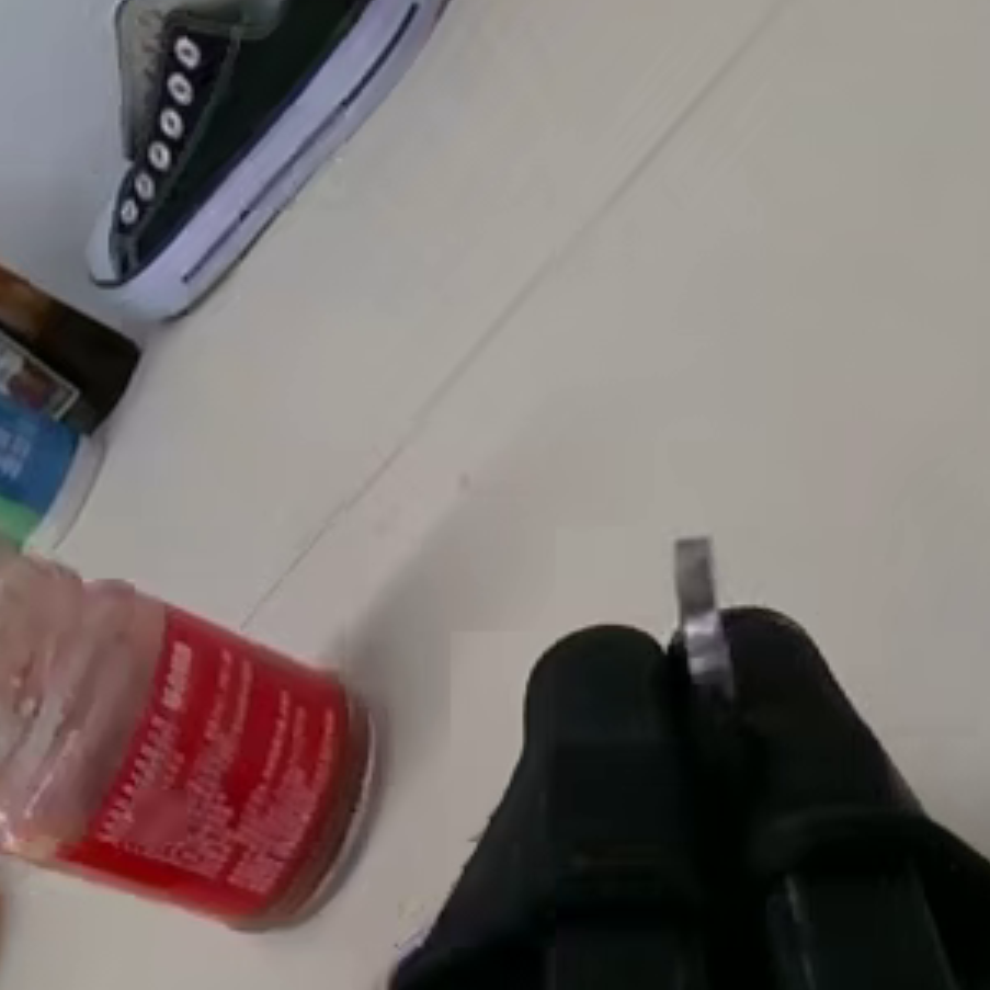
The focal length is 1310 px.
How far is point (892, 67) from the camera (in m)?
0.23
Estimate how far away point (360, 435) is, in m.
0.36
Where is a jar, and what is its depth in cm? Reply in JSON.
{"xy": [129, 744], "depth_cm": 24.1}
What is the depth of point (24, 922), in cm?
41.5
